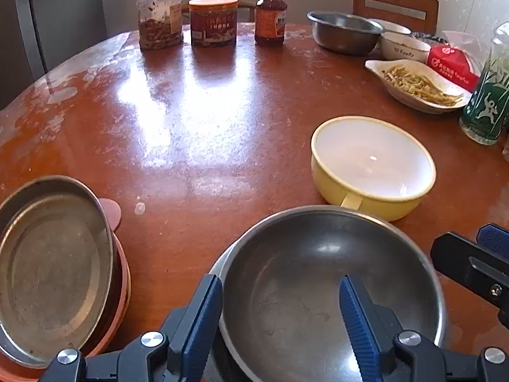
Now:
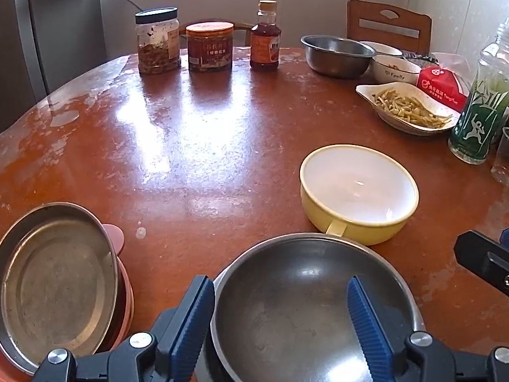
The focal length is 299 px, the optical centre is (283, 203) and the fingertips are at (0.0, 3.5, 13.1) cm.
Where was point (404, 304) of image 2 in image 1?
[426, 285]
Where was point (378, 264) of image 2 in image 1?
[398, 240]
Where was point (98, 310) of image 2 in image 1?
[93, 292]
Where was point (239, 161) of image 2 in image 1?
[245, 134]
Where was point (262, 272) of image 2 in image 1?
[271, 249]
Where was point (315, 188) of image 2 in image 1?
[327, 160]
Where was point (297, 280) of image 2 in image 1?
[309, 257]
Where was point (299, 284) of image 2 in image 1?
[312, 262]
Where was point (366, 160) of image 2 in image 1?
[379, 133]
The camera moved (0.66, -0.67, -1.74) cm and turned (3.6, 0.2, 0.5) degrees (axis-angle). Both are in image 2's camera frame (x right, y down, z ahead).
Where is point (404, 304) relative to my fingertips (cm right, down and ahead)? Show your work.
Same point in image 1: (426, 285)
Lens distortion: too large to triangulate
Depth by eye ≈ 16.8 cm
Right of the camera ≈ 7.6 cm
Down from the camera ≈ 6.3 cm
From the fingertips = (right, down, depth) − fingertips = (7.6, 6.3, 16.8) − (0.0, 3.5, 13.1) = (7.6, 2.8, 3.7) cm
Is that point where the fingertips would close? no
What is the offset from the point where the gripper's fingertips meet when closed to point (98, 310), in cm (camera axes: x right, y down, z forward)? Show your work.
Same point in image 1: (93, 292)
Lens distortion: too large to triangulate
Depth by eye ≈ 17.6 cm
Right of the camera ≈ -13.3 cm
Down from the camera ≈ 7.7 cm
From the fingertips = (right, down, depth) − fingertips = (-13.3, 7.7, 17.6) − (0.0, 3.5, 13.1) = (-13.3, 4.2, 4.5) cm
Is that point where the fingertips would close? no
